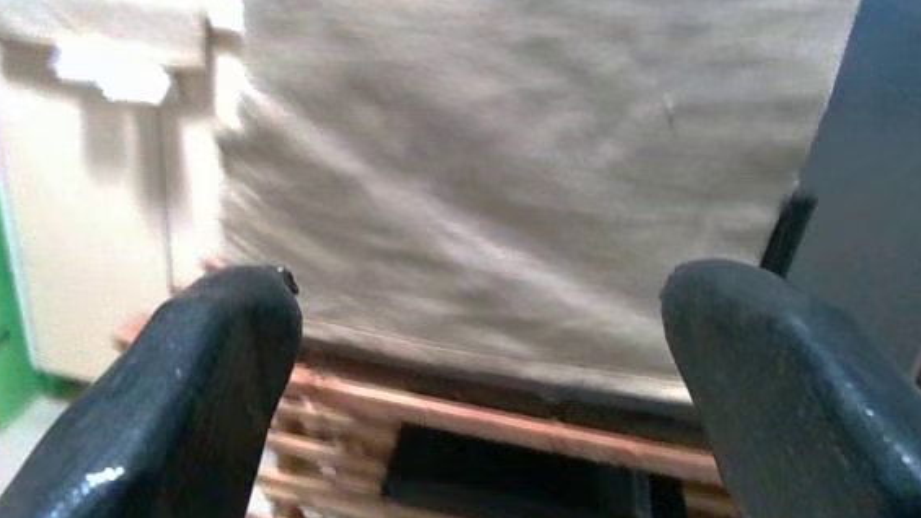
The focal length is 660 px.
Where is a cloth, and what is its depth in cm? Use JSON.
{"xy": [556, 74], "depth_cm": 29.2}
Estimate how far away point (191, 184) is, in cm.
90.7
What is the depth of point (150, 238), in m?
0.962
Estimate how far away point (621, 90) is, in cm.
29.1
